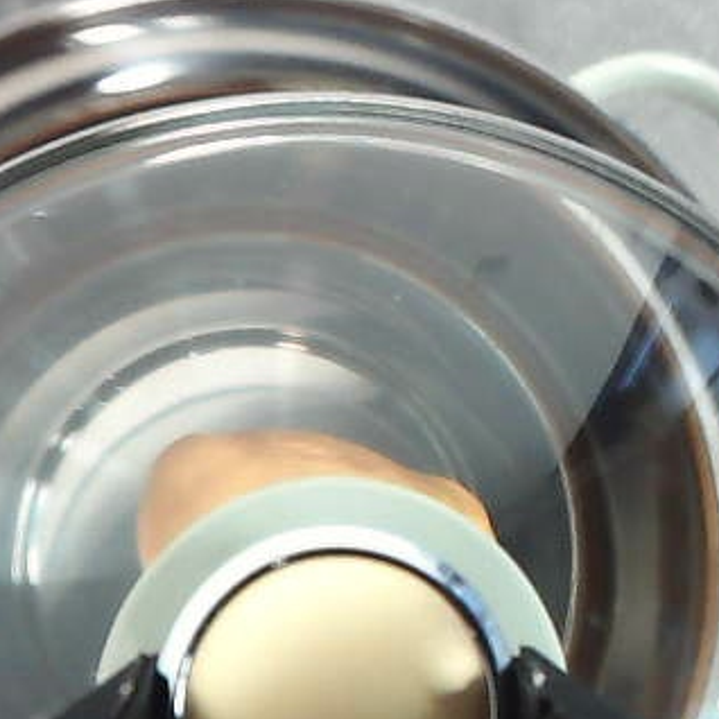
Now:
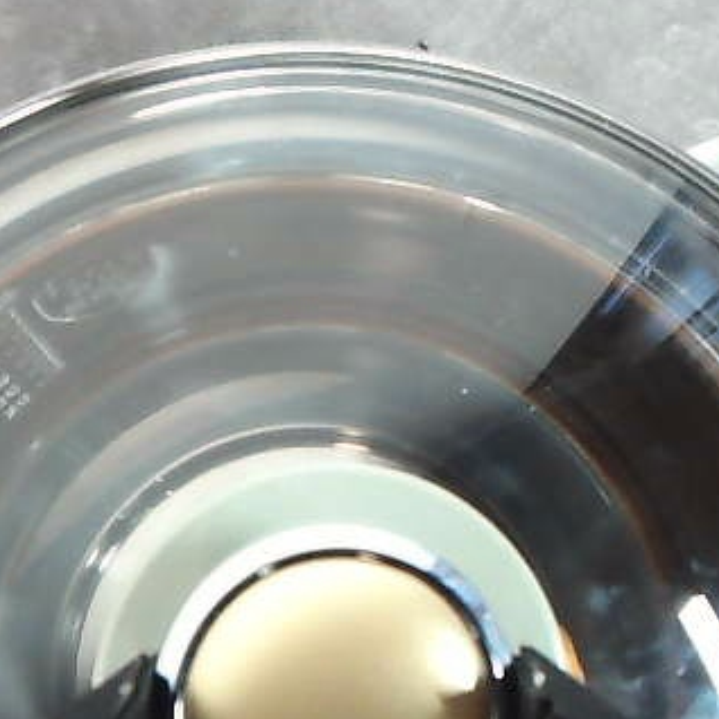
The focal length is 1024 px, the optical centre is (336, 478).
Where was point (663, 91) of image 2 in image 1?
[586, 33]
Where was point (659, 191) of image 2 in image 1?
moved
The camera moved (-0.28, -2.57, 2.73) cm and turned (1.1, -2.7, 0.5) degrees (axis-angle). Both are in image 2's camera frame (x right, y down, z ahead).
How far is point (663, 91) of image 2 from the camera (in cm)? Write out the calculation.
In image 1: (586, 33)
Lens distortion: small
Without the rotation = (586, 33) rotated by (-1.1, 2.7, -0.5) degrees = (632, 48)
Shift in y = 48 − 91 = -43 px
Pixels from centre = 48 − 478 = -430 px
Depth = (focal length × move down − pixels from centre × move ahead) ÷ shift = (1024 × (-2.57) − (-430) × 2.73) ÷ (-43) = (-2631.68 − (-1173.9)) ÷ (-43) = -1457.78 ÷ (-43) = 33.9 cm
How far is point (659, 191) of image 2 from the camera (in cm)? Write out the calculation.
In image 1: it moved, so can't triangulate
Depth by eye ≈ 19.9 cm
